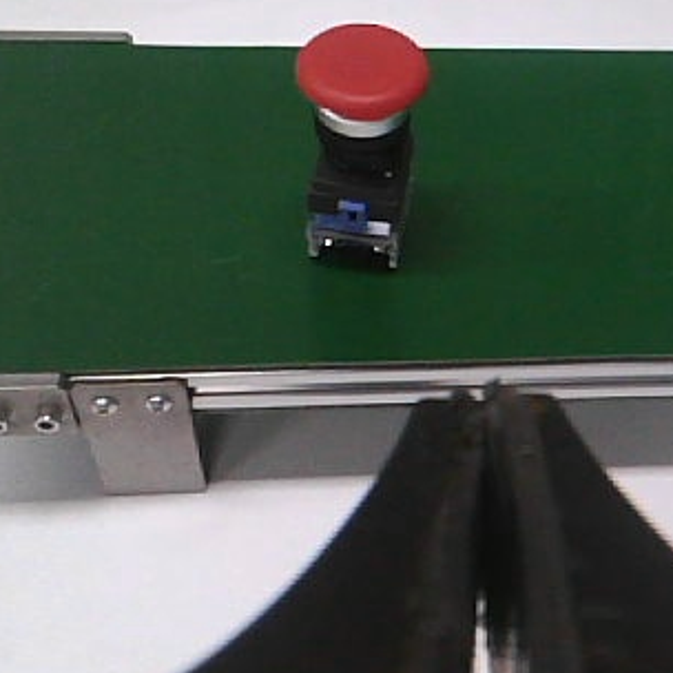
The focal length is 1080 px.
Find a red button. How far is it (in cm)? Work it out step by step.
Location: (359, 69)
Opposite edges: (297, 73), (428, 73)
Size in pixels = 428 - 297 = 131 px
True size ~ 3.7 cm
Distance = focal length * true size / size in pixels = 1080 * 3.7 / 131 = 30.5 cm
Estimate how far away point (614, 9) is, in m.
0.562
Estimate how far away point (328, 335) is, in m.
0.336
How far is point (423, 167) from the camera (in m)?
0.386
